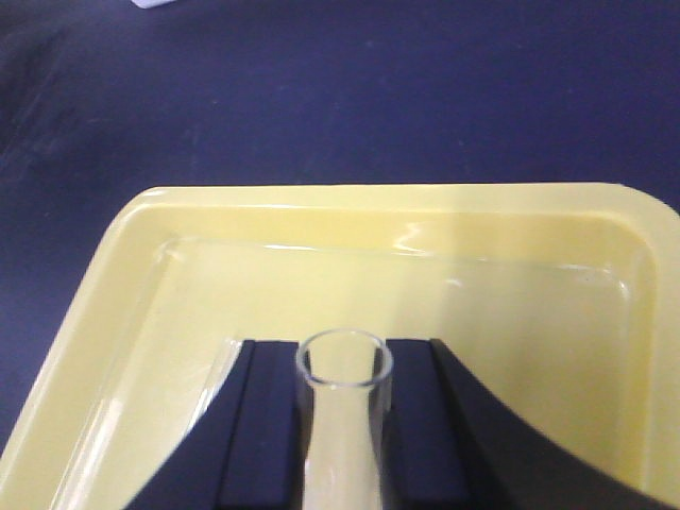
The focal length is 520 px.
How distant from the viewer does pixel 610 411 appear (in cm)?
18.6

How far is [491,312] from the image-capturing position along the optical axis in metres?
0.223

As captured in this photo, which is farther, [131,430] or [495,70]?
[131,430]

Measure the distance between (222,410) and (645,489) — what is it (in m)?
0.138

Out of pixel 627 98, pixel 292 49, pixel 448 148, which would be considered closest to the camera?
pixel 627 98

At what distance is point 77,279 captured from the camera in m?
0.406

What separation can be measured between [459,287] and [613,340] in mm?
64

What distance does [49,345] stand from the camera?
15.20 inches

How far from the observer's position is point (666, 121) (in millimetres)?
222

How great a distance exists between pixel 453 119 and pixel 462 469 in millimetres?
232

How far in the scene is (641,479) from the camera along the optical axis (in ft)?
0.554

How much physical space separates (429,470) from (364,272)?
0.626 ft

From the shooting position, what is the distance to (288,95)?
1.209 feet

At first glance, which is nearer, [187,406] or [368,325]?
[368,325]

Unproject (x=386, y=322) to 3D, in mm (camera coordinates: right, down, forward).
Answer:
(23, 41, 247)

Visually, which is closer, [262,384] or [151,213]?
[262,384]

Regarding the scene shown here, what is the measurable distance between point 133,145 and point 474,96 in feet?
0.987

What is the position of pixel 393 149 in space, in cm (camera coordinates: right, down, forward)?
(3.1, -4.9, 29.4)

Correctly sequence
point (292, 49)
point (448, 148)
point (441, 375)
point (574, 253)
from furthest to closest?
point (292, 49) > point (448, 148) > point (574, 253) > point (441, 375)

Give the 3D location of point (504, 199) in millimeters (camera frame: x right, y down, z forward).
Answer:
(66, -15, 210)

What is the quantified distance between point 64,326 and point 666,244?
1.041 feet

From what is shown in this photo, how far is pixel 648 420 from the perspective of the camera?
0.570 feet

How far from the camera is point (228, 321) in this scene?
0.989 feet
